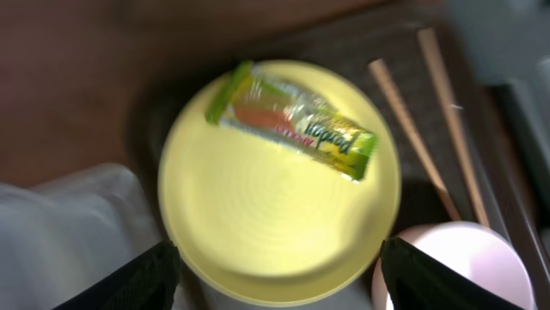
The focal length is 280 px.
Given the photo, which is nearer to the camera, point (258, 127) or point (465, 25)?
point (258, 127)

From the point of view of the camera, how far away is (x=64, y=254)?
8.22 inches

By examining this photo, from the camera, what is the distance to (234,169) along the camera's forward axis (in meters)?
0.23

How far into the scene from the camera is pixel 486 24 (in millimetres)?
240

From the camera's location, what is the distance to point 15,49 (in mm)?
213

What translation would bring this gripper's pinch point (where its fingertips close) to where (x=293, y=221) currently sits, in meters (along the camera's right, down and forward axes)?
(0.014, 0.021, 0.136)

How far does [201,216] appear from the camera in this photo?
8.57 inches

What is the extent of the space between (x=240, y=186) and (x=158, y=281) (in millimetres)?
147

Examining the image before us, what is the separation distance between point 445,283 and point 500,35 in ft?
0.86

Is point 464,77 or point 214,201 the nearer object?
point 214,201

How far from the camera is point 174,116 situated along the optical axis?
0.738 ft

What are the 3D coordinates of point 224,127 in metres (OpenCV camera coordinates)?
(-0.042, -0.023, 0.224)

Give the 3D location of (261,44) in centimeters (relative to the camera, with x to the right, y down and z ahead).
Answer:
(-1.3, -9.4, 23.6)

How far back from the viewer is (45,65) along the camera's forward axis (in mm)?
215

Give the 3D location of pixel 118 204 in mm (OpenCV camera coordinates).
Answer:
(-122, 37, 213)

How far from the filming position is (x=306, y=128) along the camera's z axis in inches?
9.14

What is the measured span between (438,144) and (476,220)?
0.257 ft

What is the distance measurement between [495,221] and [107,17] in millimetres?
382

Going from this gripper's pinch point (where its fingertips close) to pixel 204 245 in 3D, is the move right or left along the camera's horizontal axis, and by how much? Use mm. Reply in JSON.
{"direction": "left", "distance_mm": 55}

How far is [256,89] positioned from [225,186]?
0.08 meters

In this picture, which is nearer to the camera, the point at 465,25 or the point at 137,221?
the point at 137,221

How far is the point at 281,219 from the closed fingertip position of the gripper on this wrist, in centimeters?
13.6

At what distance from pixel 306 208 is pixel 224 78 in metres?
0.12

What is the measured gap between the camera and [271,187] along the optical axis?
0.755ft

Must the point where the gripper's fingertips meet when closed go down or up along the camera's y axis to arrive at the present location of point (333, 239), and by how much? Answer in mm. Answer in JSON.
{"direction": "down", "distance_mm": 37}
